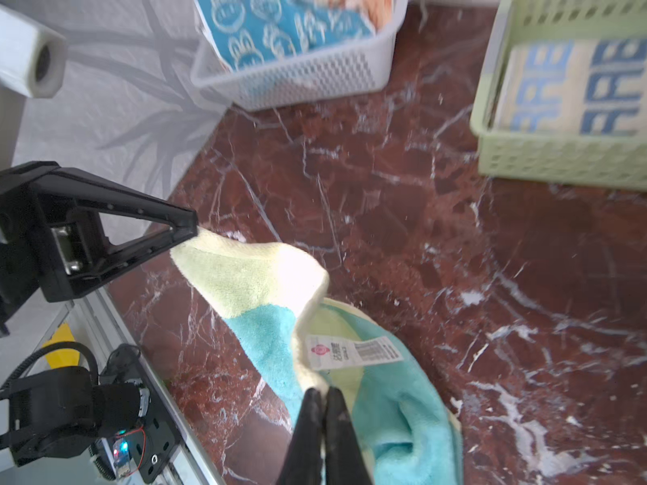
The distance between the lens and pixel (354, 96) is 44.7 cm.
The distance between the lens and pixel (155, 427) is 38.3 cm.
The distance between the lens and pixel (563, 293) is 26.7 cm.
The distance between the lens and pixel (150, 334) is 45.5 cm.
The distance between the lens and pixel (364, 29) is 41.0 cm.
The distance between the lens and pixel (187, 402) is 38.7 cm.
